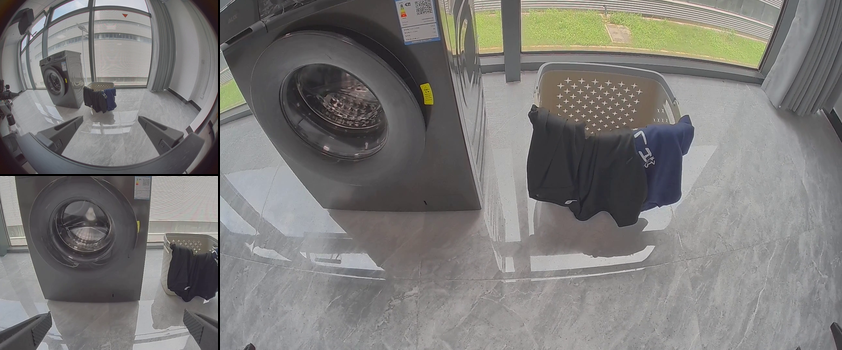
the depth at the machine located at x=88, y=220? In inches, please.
approximately 24.1 inches
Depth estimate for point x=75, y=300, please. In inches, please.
approximately 33.2 inches
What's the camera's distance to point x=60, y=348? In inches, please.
approximately 24.0 inches
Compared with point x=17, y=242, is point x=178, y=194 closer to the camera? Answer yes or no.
yes
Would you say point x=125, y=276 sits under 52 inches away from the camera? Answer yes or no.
yes
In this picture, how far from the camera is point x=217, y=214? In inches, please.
approximately 52.7 inches
